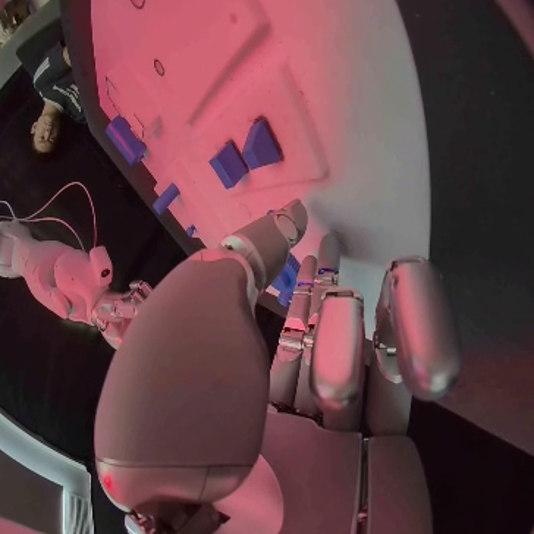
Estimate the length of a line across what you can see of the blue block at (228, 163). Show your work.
Physical span ≈ 2.2 cm
Edge pixels: (220, 150), (239, 181)
Span in the image = √((239 - 220)² + (181 - 150)²) = 36 px
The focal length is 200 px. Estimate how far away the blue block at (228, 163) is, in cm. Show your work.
Depth = focal length × physical span / span in the image = 200 × 2.2 / 36 = 12.2 cm
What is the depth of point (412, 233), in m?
0.087
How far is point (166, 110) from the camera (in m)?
0.148
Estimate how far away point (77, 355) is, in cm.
78.3
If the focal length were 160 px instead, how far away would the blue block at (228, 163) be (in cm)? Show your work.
Depth = focal length × physical span / span in the image = 160 × 2.2 / 36 = 9.8 cm
